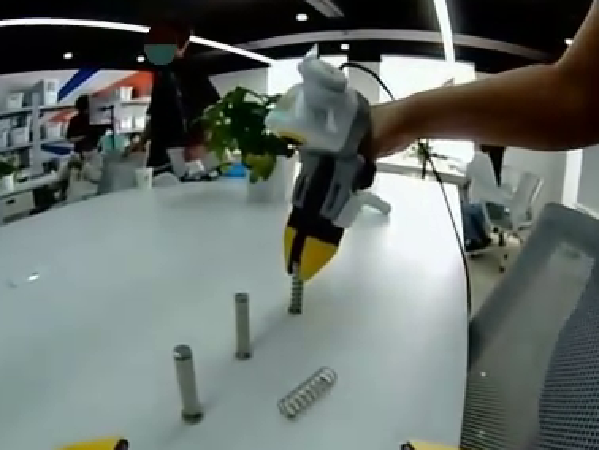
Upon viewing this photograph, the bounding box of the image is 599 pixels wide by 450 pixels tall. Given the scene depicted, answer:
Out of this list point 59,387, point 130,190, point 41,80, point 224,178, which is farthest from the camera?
point 41,80

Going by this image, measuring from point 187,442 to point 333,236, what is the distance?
213mm

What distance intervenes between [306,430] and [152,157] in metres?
1.613

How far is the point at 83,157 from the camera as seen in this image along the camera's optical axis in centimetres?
230.7

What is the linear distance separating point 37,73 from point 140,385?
501.7 cm

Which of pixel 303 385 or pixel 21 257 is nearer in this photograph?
pixel 303 385

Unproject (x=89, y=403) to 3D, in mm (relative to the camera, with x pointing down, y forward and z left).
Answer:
(128, 190, 159)

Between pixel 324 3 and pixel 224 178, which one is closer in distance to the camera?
pixel 224 178

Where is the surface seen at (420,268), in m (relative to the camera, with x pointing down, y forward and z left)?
(0.063, 0.503, -0.192)

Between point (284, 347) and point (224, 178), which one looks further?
point (224, 178)

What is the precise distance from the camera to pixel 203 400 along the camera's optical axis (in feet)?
0.701

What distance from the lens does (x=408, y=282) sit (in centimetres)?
44.5

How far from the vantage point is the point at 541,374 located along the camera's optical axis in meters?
0.187

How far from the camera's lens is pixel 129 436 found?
6.62 inches

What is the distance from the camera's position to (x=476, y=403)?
219 millimetres

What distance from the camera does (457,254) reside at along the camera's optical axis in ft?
1.936

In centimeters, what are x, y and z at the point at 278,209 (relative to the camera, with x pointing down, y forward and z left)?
(-3.8, 84.7, 5.3)

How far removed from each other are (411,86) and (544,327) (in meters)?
4.736

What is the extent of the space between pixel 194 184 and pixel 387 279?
1.027 meters

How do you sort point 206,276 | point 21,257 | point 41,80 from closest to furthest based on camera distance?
point 206,276 → point 21,257 → point 41,80

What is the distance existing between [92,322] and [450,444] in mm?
361

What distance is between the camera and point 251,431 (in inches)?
7.41

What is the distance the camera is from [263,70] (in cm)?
523.4
